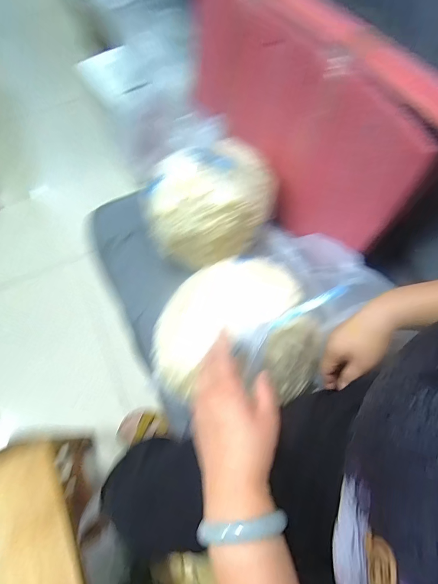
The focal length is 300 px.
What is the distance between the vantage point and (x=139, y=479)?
35.3 cm

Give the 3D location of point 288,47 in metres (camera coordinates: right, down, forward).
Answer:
(0.098, -0.344, 0.440)

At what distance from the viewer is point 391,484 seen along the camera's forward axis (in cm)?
16.7

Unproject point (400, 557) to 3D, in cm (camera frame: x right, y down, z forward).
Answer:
(9.1, 13.4, 14.7)

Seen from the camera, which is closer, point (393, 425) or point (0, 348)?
point (393, 425)

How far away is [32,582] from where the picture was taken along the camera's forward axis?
1.016 ft

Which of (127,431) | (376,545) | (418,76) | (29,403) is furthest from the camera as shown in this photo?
(29,403)

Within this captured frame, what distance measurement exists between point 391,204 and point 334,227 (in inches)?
4.49

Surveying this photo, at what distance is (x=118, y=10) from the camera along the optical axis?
0.646m

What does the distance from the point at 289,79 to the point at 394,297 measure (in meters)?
0.361

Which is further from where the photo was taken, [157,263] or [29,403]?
[29,403]

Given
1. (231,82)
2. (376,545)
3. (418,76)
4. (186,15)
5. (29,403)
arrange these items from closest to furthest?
(376,545)
(418,76)
(231,82)
(186,15)
(29,403)

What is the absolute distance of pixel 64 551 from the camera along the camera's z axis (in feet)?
1.065

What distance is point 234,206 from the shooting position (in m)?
0.472

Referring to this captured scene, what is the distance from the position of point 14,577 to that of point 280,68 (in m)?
0.731

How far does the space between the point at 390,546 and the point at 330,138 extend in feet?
1.541

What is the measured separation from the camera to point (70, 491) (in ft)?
2.113

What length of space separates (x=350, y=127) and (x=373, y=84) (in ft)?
0.169

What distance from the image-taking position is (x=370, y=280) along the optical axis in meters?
0.420

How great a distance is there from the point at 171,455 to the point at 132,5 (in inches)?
32.84

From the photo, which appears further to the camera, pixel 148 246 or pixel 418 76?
pixel 148 246

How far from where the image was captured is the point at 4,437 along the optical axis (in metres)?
0.965

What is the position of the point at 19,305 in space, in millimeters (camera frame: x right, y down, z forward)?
(-725, 51, 1096)
